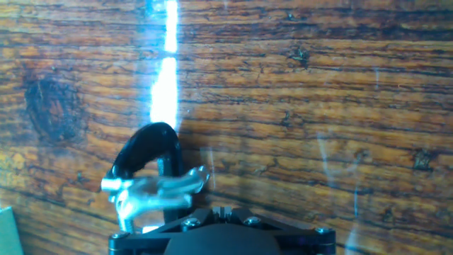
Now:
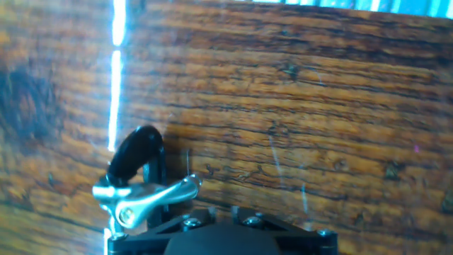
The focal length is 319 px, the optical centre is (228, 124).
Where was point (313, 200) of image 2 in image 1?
[334, 195]
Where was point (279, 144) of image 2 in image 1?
[294, 135]
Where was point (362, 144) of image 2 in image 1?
[386, 131]
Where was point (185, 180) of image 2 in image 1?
[190, 173]
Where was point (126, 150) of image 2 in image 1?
[134, 144]
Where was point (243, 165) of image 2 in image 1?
[258, 159]
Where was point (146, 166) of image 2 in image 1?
[161, 160]
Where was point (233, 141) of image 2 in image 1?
[246, 134]
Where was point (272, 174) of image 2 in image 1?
[289, 167]
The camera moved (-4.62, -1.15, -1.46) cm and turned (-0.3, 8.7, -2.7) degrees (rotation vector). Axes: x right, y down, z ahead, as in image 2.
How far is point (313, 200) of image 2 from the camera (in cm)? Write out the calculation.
In image 1: (334, 195)
Lens distortion: small
Without the rotation = (334, 195) rotated by (0.3, -8.7, 2.7) degrees = (279, 194)
Disparity in x = 279 - 313 = -34 px
Pixels from centre = 279 - 228 = 51 px
Depth = (focal length * move right - pixels from centre * move ahead) / disparity = (319 * (-4.62) - 51 * (-1.46)) / (-34) = (-1473.78 - (-74.46)) / (-34) = -1399.32 / (-34) = 41.2 cm
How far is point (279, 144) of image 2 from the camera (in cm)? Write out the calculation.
In image 1: (294, 135)
Lens distortion: small
Without the rotation = (294, 135) rotated by (0.3, -8.7, 2.7) degrees = (244, 135)
Disparity in x = 244 - 279 = -35 px
Pixels from centre = 244 - 228 = 16 px
Depth = (focal length * move right - pixels from centre * move ahead) / disparity = (319 * (-4.62) - 16 * (-1.46)) / (-35) = (-1473.78 - (-23.36)) / (-35) = -1450.42 / (-35) = 41.4 cm
